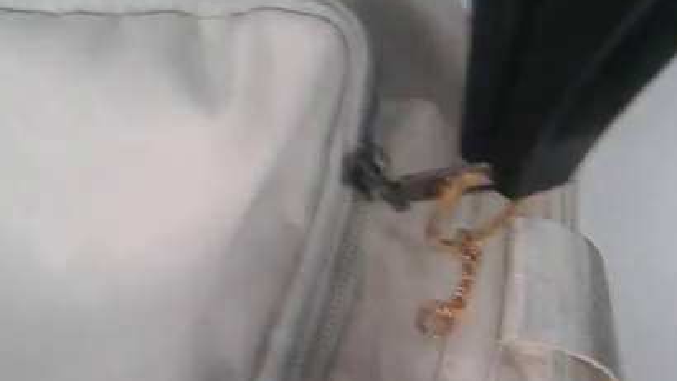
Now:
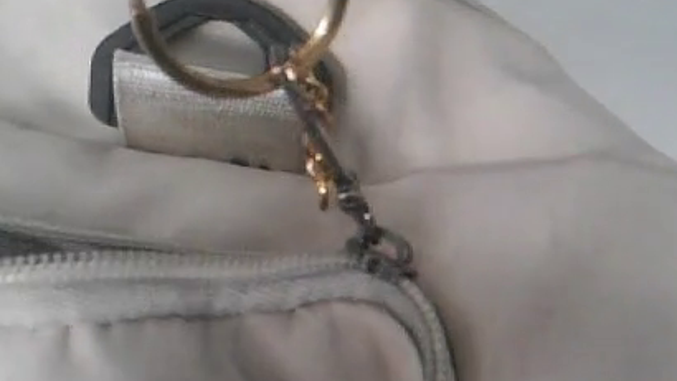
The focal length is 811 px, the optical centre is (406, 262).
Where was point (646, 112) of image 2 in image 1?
hidden
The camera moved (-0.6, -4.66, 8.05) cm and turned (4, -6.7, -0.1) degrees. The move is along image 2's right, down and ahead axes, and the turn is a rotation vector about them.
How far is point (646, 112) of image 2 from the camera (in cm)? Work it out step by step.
Same point in image 1: hidden, so can't triangulate
Depth by eye ≈ 41.8 cm
